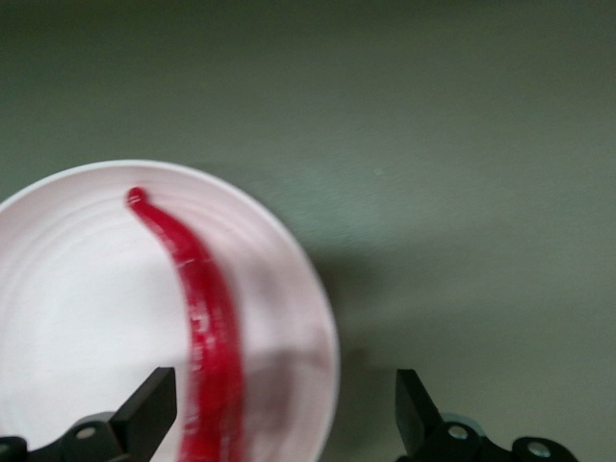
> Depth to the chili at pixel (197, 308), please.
Around 17.7 cm.
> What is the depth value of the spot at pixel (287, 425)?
It's about 18.8 cm away.
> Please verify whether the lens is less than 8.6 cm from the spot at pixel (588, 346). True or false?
False.
